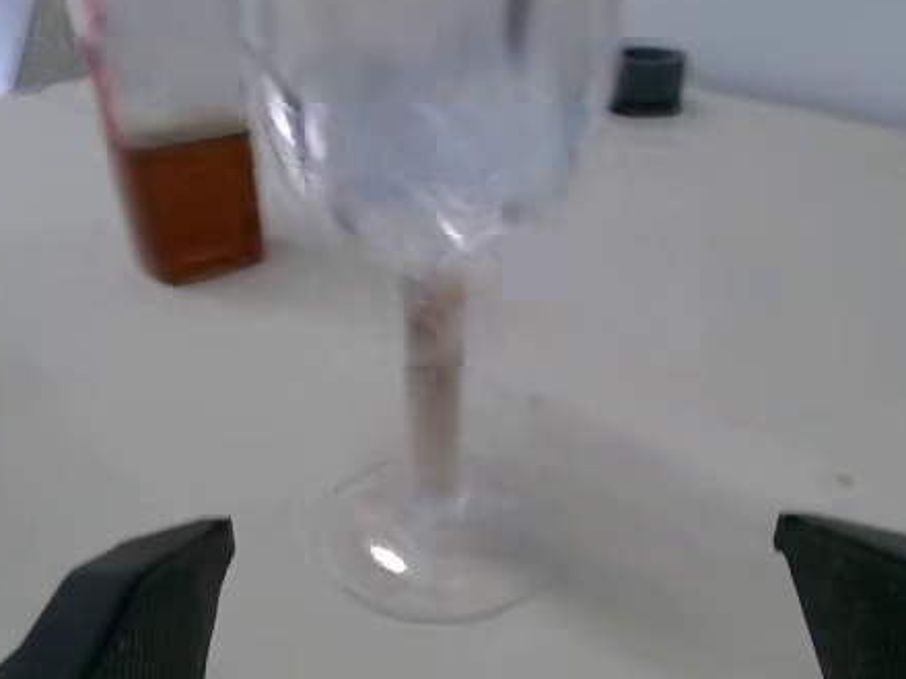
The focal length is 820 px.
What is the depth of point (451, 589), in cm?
21.6
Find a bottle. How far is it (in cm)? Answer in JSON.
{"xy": [159, 31], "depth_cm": 29.2}
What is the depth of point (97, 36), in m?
0.286
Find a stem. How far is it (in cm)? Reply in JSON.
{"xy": [439, 295], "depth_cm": 17.2}
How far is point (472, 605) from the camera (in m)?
0.211
